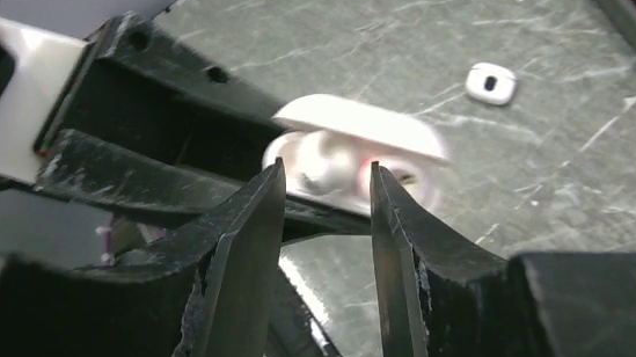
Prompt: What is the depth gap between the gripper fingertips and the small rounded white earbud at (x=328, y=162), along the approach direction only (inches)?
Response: 0.5 inches.

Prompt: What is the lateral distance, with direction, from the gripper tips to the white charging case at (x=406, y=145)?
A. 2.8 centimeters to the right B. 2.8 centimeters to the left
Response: A.

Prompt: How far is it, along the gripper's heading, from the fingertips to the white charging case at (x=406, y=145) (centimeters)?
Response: 1.3 centimeters.

